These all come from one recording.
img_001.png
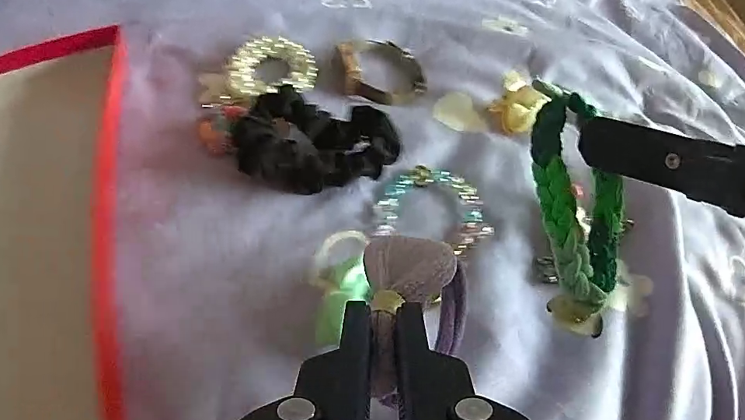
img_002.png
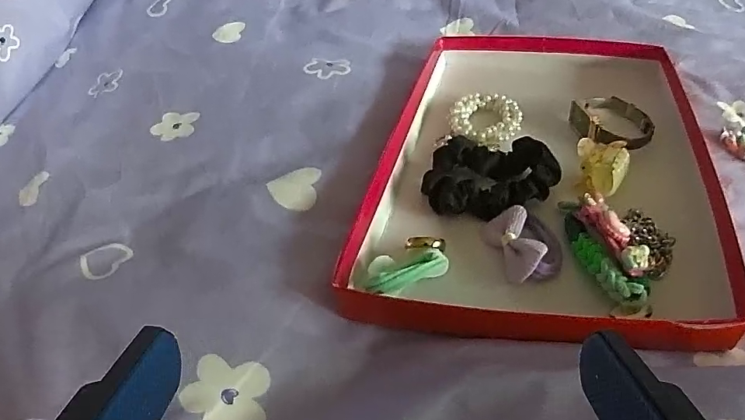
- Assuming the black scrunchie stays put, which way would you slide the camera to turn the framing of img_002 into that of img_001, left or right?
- right
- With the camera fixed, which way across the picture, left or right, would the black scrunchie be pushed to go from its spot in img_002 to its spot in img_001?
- left
